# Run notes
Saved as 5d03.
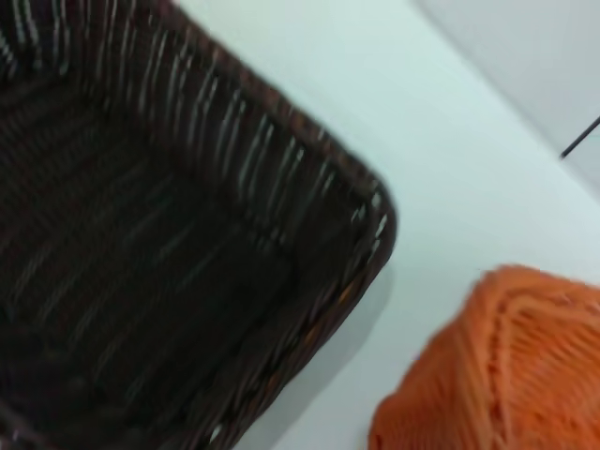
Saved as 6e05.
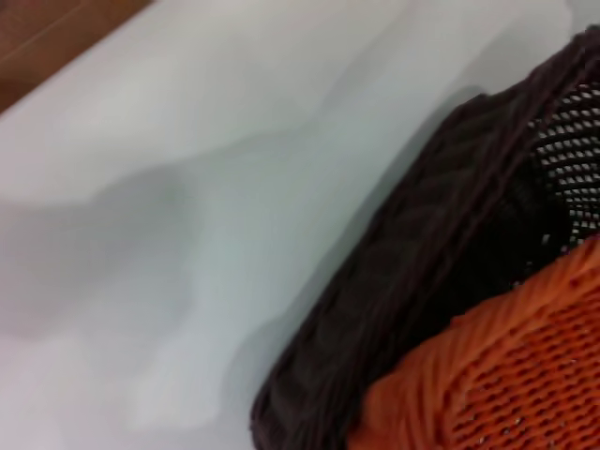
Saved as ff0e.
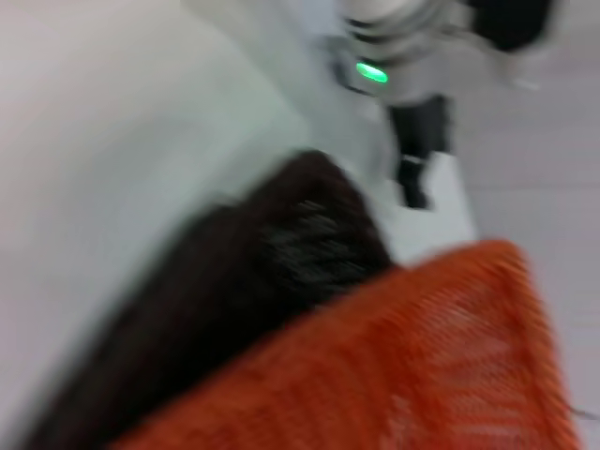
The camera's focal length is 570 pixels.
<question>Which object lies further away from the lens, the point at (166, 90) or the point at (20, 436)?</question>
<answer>the point at (166, 90)</answer>
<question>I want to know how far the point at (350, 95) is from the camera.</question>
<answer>17.7 inches</answer>
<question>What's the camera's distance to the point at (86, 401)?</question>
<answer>10.6 inches</answer>
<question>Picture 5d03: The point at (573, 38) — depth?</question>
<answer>18.9 inches</answer>
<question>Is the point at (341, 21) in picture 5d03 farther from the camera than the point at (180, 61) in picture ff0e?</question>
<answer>yes</answer>
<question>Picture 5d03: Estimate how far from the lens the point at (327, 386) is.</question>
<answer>13.2 inches</answer>
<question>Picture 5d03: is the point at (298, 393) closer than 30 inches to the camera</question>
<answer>yes</answer>
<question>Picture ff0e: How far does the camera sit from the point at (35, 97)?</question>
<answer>10.6 inches</answer>
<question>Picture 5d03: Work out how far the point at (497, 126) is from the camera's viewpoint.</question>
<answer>19.4 inches</answer>
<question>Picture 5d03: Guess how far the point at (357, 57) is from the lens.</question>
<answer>19.3 inches</answer>
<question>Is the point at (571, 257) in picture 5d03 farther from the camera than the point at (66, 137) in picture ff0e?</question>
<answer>yes</answer>
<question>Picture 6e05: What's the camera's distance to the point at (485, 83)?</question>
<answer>13.7 inches</answer>
